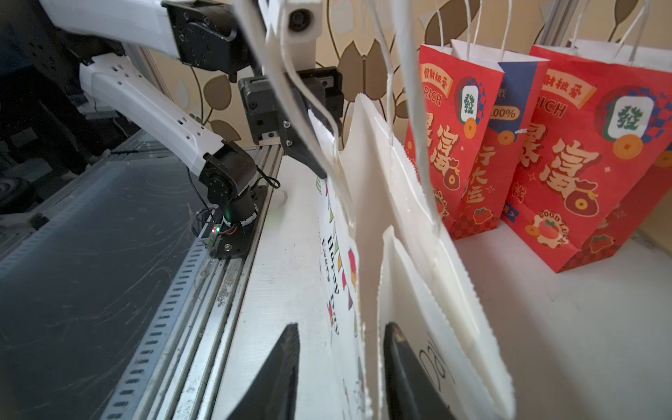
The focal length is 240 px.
Query: Is the bag at column 593, row 171 positioned less than 40 inches from the arm's fingertips? (Y/N)
Result: Y
